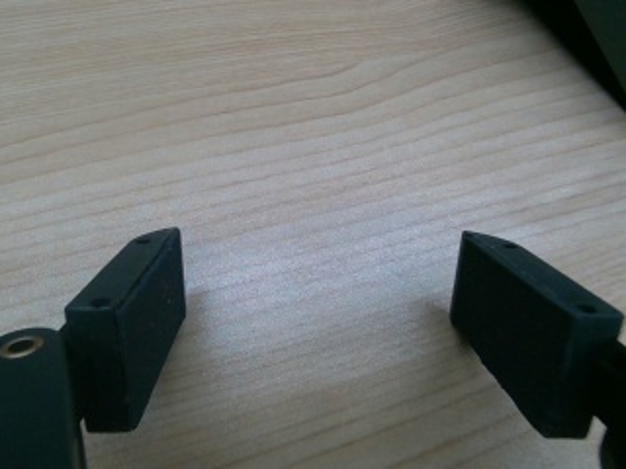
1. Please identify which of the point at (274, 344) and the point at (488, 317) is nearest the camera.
point at (488, 317)
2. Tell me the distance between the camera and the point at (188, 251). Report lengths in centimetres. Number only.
11.7
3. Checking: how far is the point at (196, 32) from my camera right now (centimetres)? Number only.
15.9
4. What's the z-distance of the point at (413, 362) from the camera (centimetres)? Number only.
10.8
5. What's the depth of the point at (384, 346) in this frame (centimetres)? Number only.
10.9
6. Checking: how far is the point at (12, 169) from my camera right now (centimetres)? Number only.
12.3
